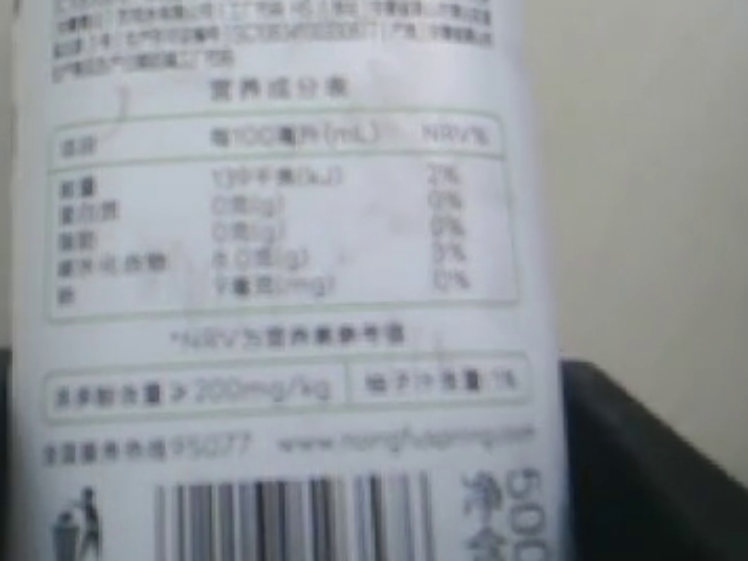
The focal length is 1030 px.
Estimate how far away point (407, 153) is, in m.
0.107
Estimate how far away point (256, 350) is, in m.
0.100
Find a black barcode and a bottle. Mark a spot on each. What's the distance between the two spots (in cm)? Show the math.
Black barcode: at (298, 555), depth: about 9.6 cm
Bottle: at (288, 446), depth: about 9.8 cm
Difference across the image: about 0.9 cm
Depth difference = 9.8 - 9.6 = 0.2 cm
Straight-line distance = sqrt(difference across the image^2 + depth difference^2) = sqrt(0.9^2 + 0.2^2) = 0.9 cm
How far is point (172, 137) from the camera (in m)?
0.106
